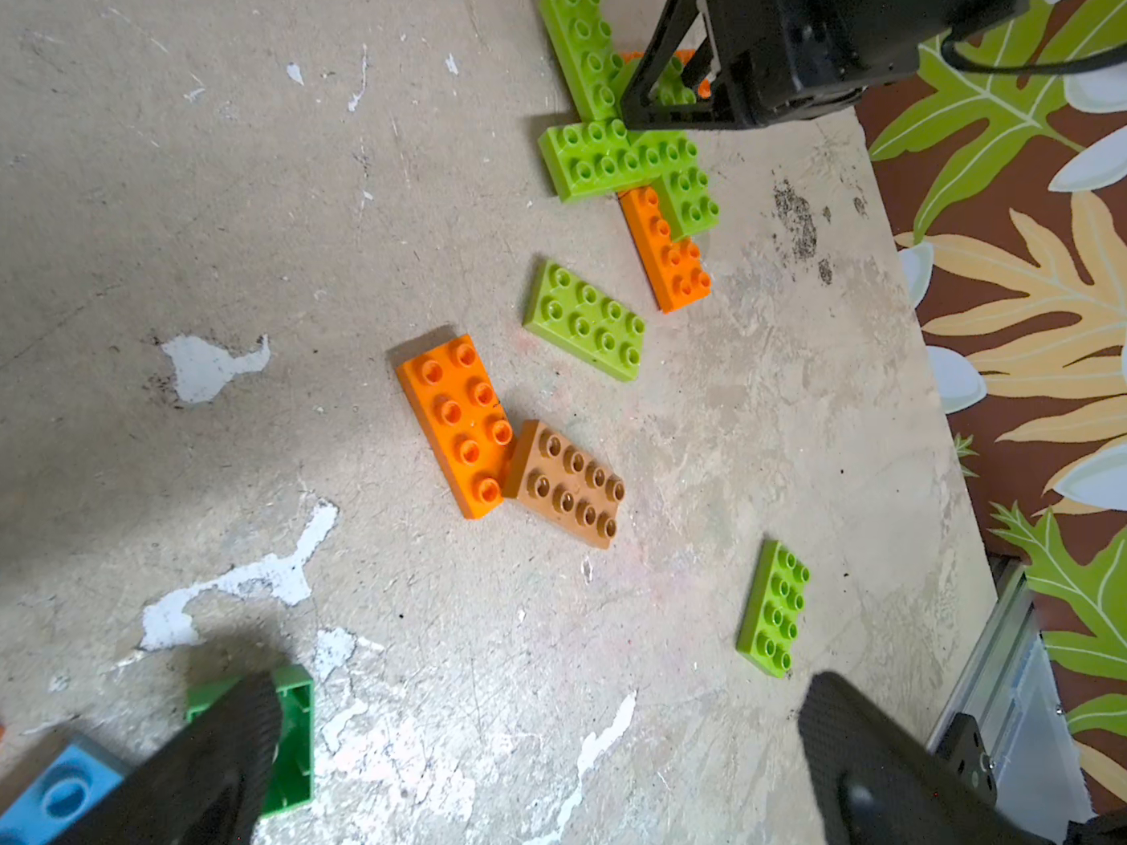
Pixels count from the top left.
Before grasping, the arm should get the dark green square brick at column 297, row 751 into the image centre. Should the camera yaw left or right? Answer: Left.
If the blue brick at column 33, row 803 tows the part-built pinwheel behind it, which way is the pair heading in the image, left or right? Answer: Left.
If the blue brick at column 33, row 803 were perfectly sharp in this shot, would any blur on the part-built pinwheel come from it being in front of the focus or behind the focus? Answer: Behind the focus.
With scissors working up from the picture's bottom, which of the part-built pinwheel or the dark green square brick at column 297, row 751 do they reach first? Answer: The dark green square brick.
Would a robot that believes the dark green square brick at column 297, row 751 is further right than the blue brick at column 33, row 803 in this view be mistaken? Answer: No.
If the picture loses rows of pixels from its top, does the blue brick at column 33, row 803 outlast the part-built pinwheel? Answer: Yes.
